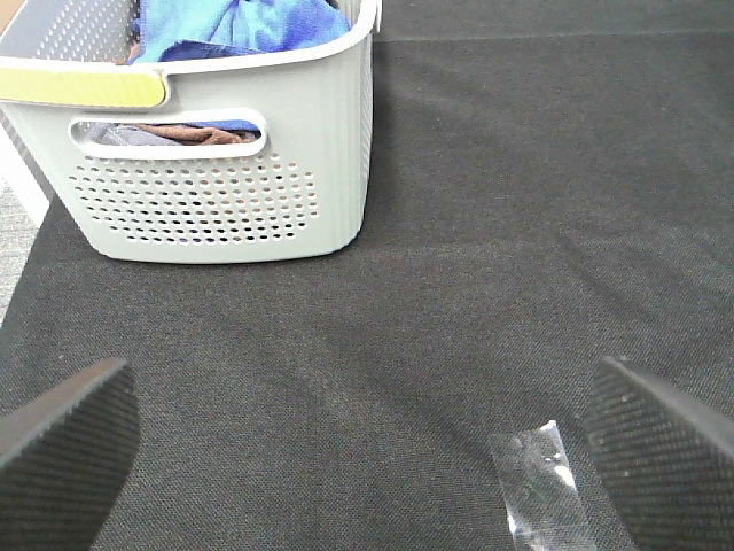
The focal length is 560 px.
1. How far should you strafe to line up with the grey perforated basket at pixel [228, 195]?
About 0.092 meters to the left, I think.
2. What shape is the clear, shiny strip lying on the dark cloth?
Flat and roughly rectangular
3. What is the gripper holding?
The gripper isn't holding anything.
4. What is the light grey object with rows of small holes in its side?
It is a plastic laundry basket with cloths in it.
